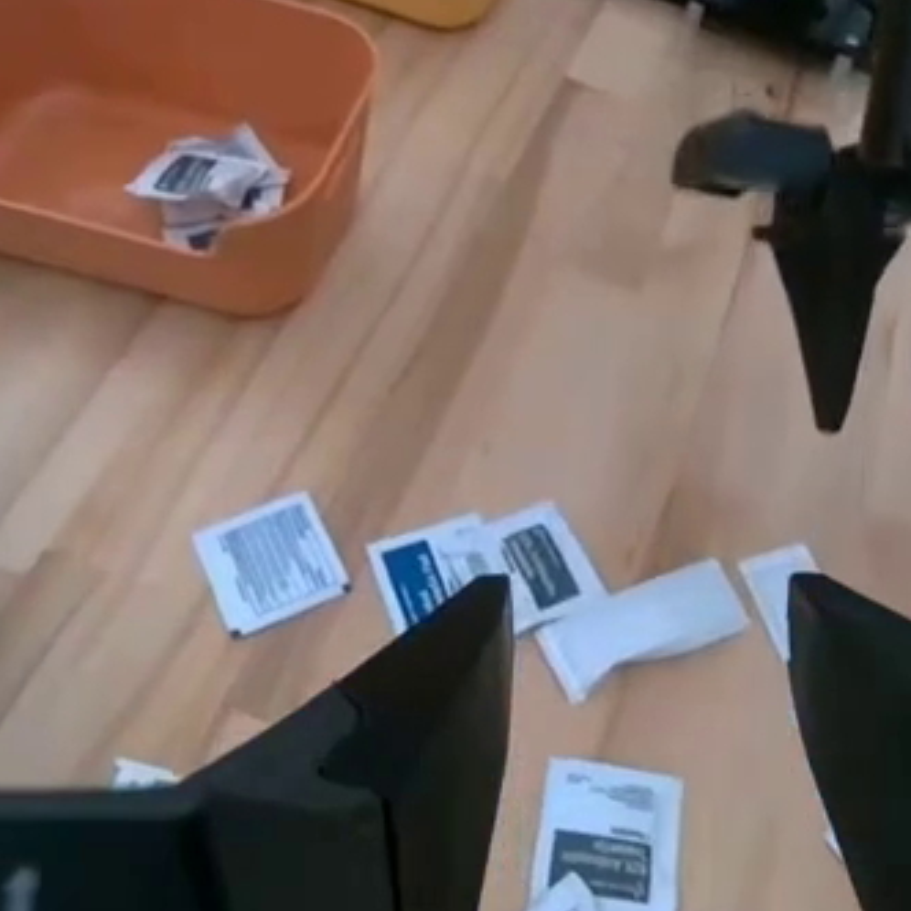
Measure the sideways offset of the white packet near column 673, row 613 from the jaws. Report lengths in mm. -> Right by 30 millimeters.
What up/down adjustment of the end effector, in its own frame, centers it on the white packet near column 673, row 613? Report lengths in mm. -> Down by 131 millimeters.
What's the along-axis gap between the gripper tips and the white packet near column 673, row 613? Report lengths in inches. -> 9.3 inches.
